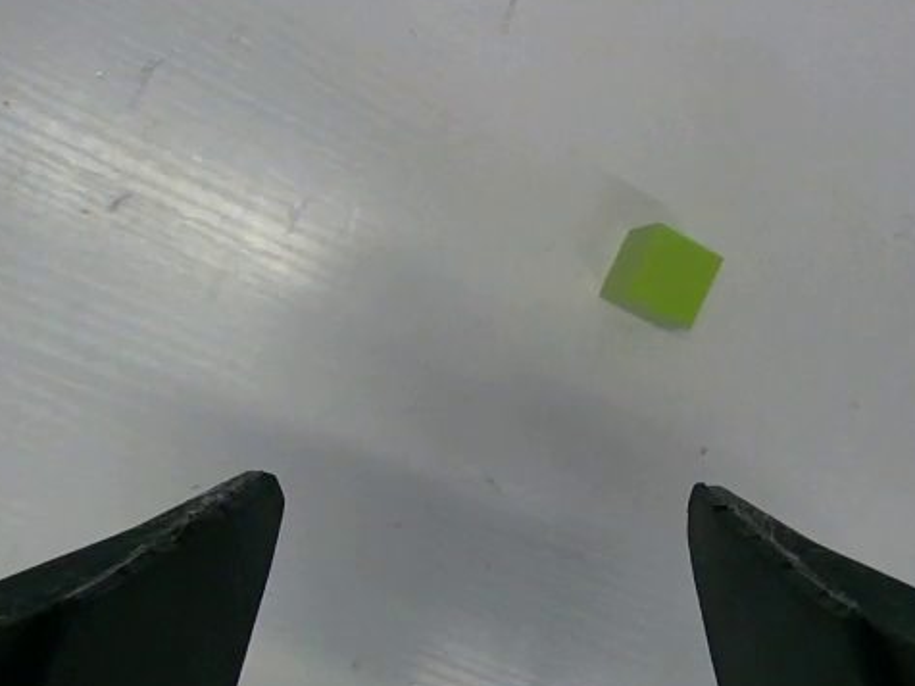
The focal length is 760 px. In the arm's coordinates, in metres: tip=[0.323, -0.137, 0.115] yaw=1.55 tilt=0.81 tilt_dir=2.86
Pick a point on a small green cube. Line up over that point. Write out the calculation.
Small green cube: at (660, 275)
Where the gripper would land: (410, 428)
Gap right in the picture ≈ 0.074 m
Gap up in the picture ≈ 0.051 m
Picture right, in the arm's axes = (cos(yaw), sin(yaw)) = (cos(1.55), sin(1.55)) = (0.021, 1.000)
Picture up, in the arm's axes = (-sin(yaw), cos(yaw)) = (-1.000, 0.021)
Move = gap right × picture right + gap up × picture up = 0.074 × (0.021, 1.000) + 0.051 × (-1.000, 0.021) = (-0.049, 0.075) m
Target = tip + move = (0.323, -0.137) + (-0.049, 0.075) = (0.274, -0.062) m
Length of the move = √((-0.049)² + 0.075²) = 0.090 m
Already lined up (within 0.02 m)? 0.090 ≥ 0.02, so no
